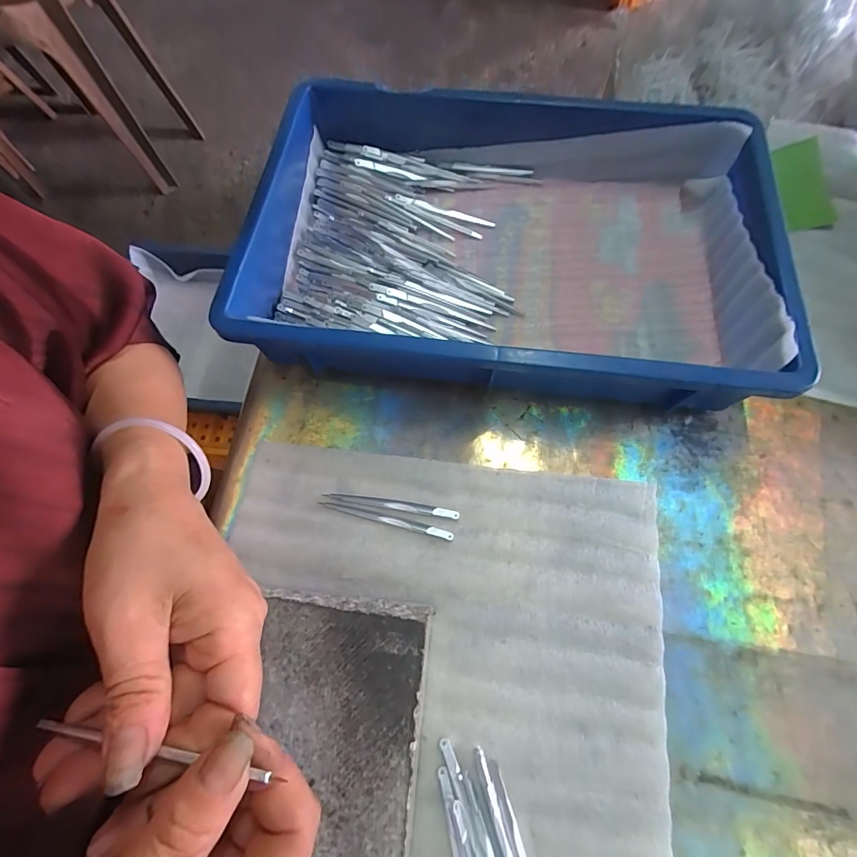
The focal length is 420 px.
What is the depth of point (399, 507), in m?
0.325
